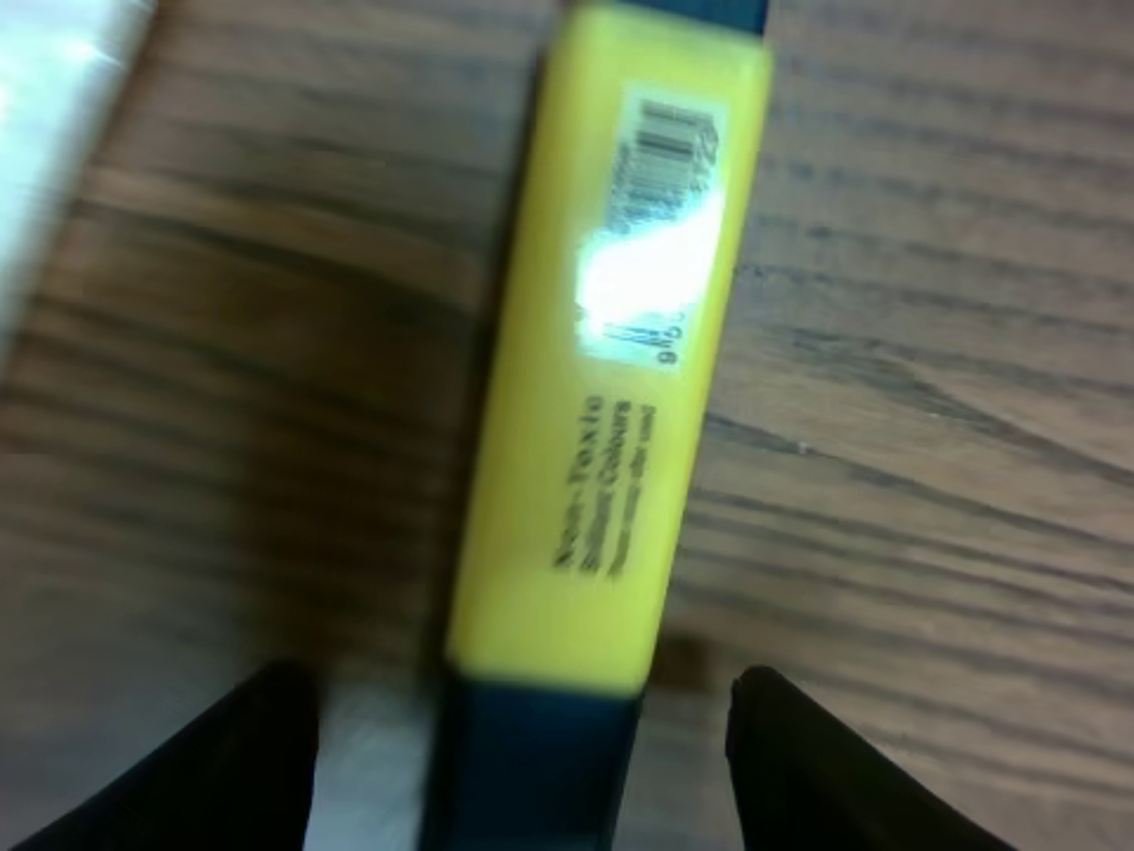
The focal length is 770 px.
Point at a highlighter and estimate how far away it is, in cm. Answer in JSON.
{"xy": [660, 67], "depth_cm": 7.9}
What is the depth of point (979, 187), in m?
0.10
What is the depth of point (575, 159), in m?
0.08
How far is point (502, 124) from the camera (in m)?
0.10
